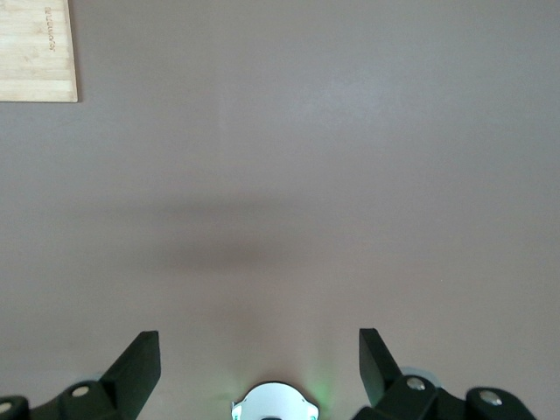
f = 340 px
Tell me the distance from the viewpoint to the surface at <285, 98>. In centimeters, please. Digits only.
60.8
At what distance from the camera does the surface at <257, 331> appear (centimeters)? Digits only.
71.2
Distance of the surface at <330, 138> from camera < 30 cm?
no
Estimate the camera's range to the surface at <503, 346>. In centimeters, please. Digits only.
69.3
